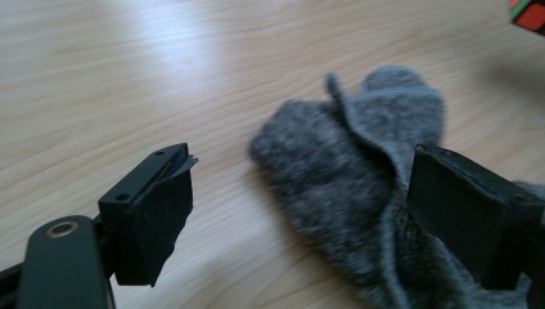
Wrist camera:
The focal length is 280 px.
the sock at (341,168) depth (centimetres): 13.3
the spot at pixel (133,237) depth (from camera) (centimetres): 6.6
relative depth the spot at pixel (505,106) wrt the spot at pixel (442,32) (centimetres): -5.9
